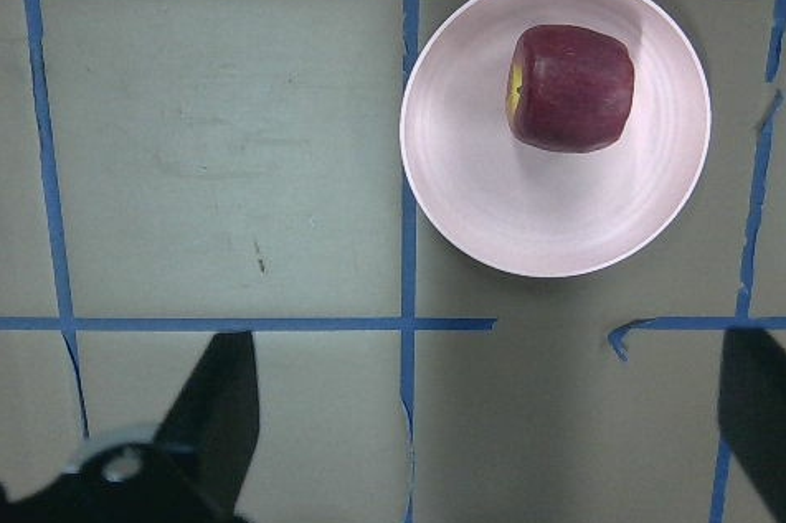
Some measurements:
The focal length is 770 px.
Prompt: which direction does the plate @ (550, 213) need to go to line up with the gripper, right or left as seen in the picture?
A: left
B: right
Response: A

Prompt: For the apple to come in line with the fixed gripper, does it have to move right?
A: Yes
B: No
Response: B

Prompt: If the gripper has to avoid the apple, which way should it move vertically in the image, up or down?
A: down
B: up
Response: A

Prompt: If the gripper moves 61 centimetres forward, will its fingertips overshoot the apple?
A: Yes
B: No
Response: A

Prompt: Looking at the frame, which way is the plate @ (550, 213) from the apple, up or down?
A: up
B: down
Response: B

